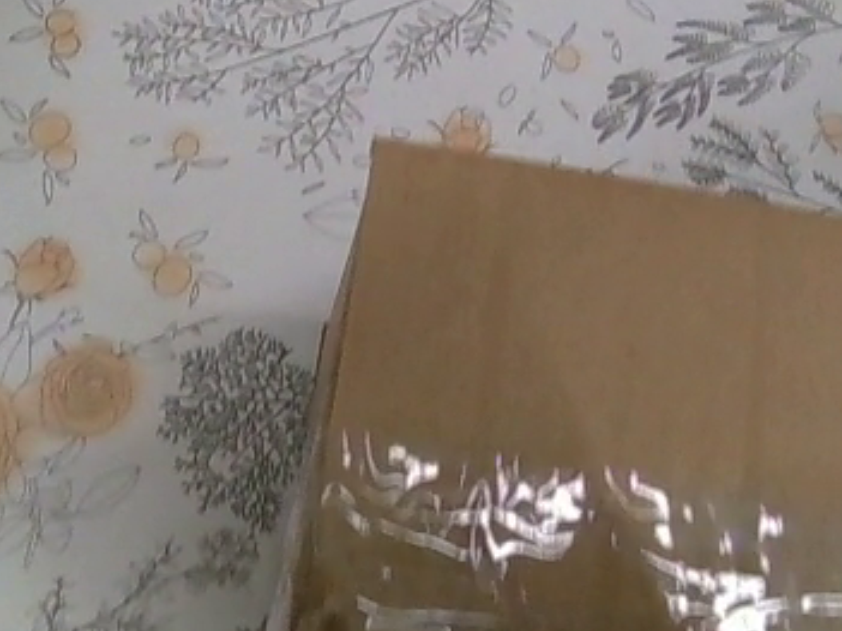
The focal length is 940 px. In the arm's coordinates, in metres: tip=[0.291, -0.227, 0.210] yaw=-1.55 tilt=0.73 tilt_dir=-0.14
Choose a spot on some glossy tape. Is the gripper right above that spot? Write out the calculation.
Glossy tape: pixel (572, 548)
Going straight down, the gripper lands at: (372, 567)
Error right in the image ≈ 0.027 m
Error up in the image ≈ 0.002 m
Image right, in the arm's axes = (cos(yaw), sin(yaw)) = (cos(-1.55), sin(-1.55)) = (0.021, -1.000)
Image up, in the arm's axes = (-sin(yaw), cos(yaw)) = (1.000, 0.021)
Move = error right × image right + error up × image up = 0.027 × (0.021, -1.000) + 0.002 × (1.000, 0.021) = (0.003, -0.027) m
Goal = tip + move = (0.291, -0.227) + (0.003, -0.027) = (0.294, -0.254) m
Length of the move = √(0.003² + (-0.027)²) = 0.027 m
Lined up (within 0.02 m)? 0.027 ≥ 0.02, so no
